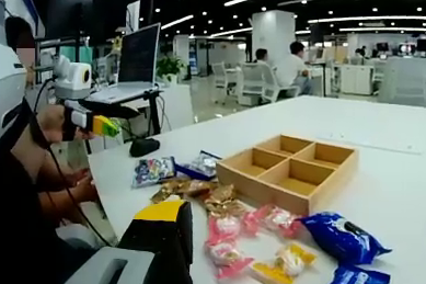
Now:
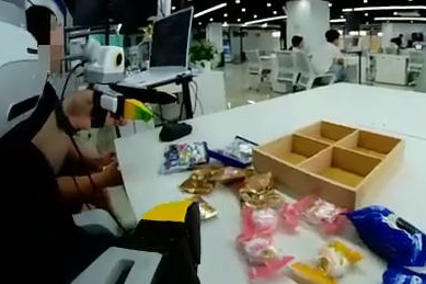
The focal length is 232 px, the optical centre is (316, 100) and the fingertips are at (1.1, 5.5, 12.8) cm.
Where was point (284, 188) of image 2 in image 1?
[245, 198]
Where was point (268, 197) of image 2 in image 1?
[231, 207]
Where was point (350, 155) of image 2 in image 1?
[306, 166]
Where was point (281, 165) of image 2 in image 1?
[242, 177]
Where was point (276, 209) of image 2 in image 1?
[238, 217]
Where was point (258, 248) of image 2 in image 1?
[223, 251]
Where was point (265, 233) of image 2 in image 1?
[229, 239]
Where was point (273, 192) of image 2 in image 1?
[235, 202]
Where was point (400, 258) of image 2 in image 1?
[349, 257]
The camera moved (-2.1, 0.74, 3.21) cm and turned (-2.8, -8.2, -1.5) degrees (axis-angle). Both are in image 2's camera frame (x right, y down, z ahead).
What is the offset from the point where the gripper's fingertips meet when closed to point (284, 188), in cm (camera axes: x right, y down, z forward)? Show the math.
In image 1: (245, 198)
Lens distortion: too large to triangulate
Estimated depth ~ 35.0 cm
Right of the camera ~ -5.2 cm
Down from the camera ~ 14.0 cm
Offset = (right, down, depth) - fingertips = (-5.2, 14.0, 35.0) - (1.1, 5.5, 12.8) = (-6.3, 8.5, 22.2) cm
Between the fingers? no
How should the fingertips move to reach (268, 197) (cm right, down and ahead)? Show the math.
In image 1: (231, 207)
Lens distortion: too large to triangulate
Estimated depth ~ 30.7 cm
Right of the camera ~ -6.9 cm
Down from the camera ~ 13.9 cm
Offset = (right, down, depth) - fingertips = (-6.9, 13.9, 30.7) - (1.1, 5.5, 12.8) = (-8.0, 8.4, 17.9) cm
Between the fingers? no
